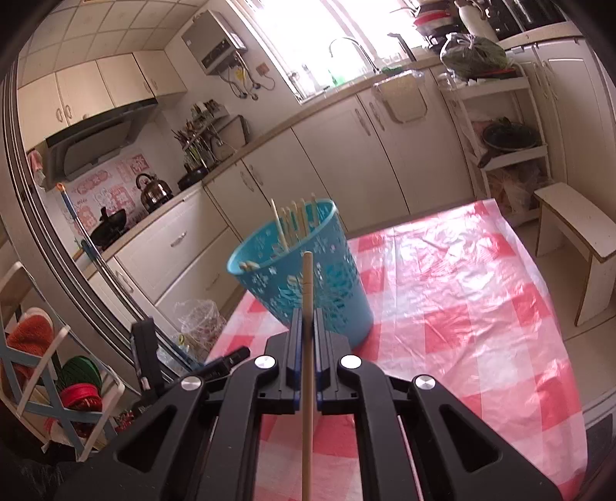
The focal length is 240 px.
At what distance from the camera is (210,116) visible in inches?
59.28

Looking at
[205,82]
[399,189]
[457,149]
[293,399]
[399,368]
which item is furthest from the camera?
[205,82]

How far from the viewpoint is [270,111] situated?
1498mm

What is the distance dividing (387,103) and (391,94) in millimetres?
72

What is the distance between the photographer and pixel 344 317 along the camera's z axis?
0.245m

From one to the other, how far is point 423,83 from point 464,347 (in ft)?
3.101

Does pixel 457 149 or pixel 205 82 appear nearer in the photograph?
pixel 457 149

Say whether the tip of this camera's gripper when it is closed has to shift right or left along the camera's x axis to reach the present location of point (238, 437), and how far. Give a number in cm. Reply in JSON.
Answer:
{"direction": "left", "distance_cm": 1.8}

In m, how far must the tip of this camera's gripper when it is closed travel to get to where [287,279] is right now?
0.082

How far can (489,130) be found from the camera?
2.175ft

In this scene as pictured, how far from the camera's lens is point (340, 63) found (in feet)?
3.903

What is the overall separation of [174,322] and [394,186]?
4.274 ft

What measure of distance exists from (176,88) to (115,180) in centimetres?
93.9

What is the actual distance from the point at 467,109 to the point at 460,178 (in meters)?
0.350

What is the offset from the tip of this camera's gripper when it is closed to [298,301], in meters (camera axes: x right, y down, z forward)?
(-0.010, 0.005, 0.092)

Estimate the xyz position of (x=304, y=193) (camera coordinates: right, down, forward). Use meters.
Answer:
(-0.017, -0.352, 1.265)

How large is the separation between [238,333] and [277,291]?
0.810ft

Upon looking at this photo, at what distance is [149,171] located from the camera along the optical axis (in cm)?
156.5

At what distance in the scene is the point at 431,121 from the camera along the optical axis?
81.0cm

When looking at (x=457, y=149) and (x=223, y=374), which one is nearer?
(x=223, y=374)

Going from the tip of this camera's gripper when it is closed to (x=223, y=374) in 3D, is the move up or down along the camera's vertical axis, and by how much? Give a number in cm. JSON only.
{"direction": "down", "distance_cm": 8.7}

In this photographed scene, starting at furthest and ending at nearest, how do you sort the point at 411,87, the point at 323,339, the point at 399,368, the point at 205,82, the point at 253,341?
1. the point at 205,82
2. the point at 411,87
3. the point at 253,341
4. the point at 399,368
5. the point at 323,339

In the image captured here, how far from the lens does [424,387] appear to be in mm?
60

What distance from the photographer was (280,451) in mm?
190

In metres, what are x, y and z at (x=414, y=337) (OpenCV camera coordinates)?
(0.119, 0.089, 0.236)

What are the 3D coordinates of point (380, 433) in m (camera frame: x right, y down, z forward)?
(0.018, 0.045, 0.046)

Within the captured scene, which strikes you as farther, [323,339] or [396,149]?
[396,149]
